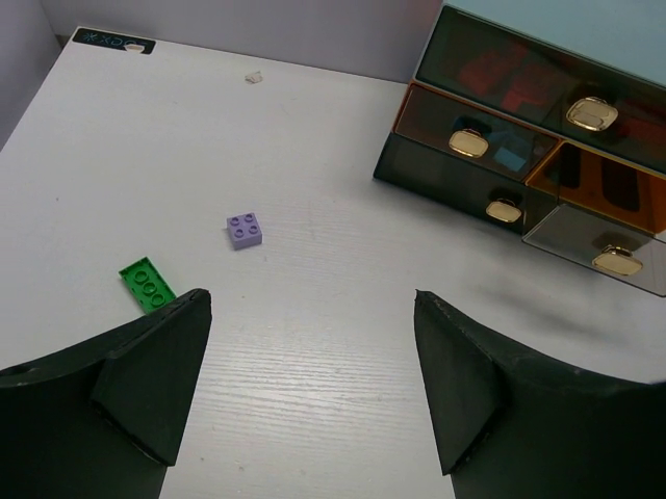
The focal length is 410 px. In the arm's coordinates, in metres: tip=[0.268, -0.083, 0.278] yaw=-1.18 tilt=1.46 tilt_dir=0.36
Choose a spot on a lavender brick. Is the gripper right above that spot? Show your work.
Lavender brick: pixel (245, 230)
Going straight down, the gripper lands at: (260, 427)
Error right in the picture ≈ -0.036 m
Error up in the picture ≈ 0.198 m
Picture right, in the arm's axes = (cos(yaw), sin(yaw)) = (cos(-1.18), sin(-1.18)) = (0.381, -0.925)
Picture up, in the arm's axes = (-sin(yaw), cos(yaw)) = (0.925, 0.381)
Move = error right · picture right + error up · picture up = -0.036 · (0.381, -0.925) + 0.198 · (0.925, 0.381) = (0.169, 0.109) m
Goal = tip + move = (0.268, -0.083) + (0.169, 0.109) = (0.437, 0.026) m
Distance to move = √(0.169² + 0.109²) = 0.201 m
Lined up (within 0.02 m)? 0.201 ≥ 0.02, so no
